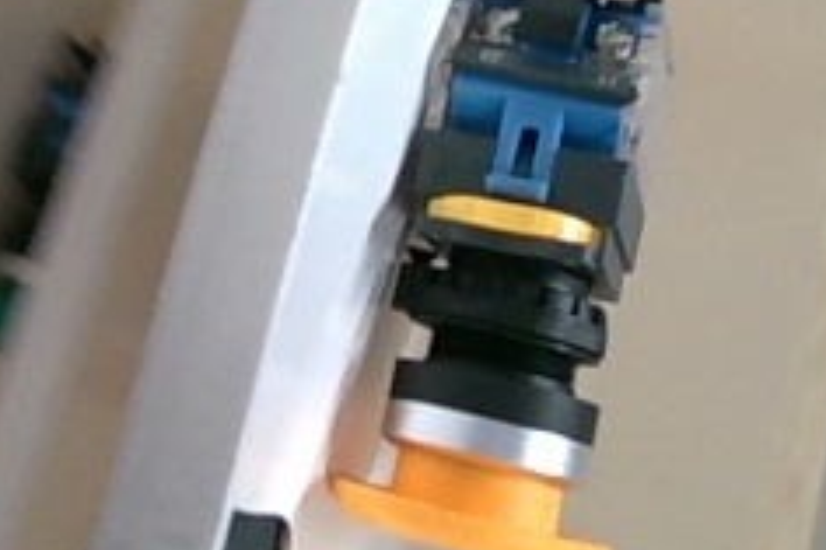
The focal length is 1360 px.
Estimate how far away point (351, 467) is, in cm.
19.6
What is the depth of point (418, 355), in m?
0.198
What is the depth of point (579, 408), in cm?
18.2
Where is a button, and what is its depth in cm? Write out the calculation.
Pixel: (516, 278)
Opposite edges: (393, 259), (619, 284)
Apparent size = √((619 - 393)² + (284 - 259)²) = 227 px
Real size ≈ 3.2 cm
Depth = focal length · real size / apparent size = 1360 · 3.2 / 227 = 19.2 cm
